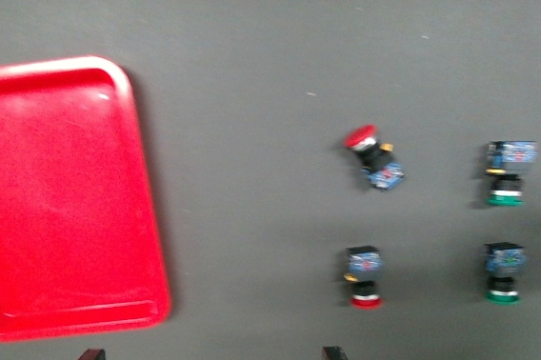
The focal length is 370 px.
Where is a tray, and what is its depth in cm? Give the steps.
Pixel: (37, 190)
Opposite edges: (28, 64), (61, 336)
Size in the image = √((61 − 28)² + (336 − 64)²) = 274 px
Real size ≈ 33.8 cm
Distance from the camera = focal length × real size ÷ size in the image = 370 × 33.8 ÷ 274 = 45.6 cm
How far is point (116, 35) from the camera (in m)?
0.42
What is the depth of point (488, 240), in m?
0.49
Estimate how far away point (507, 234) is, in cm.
48.6
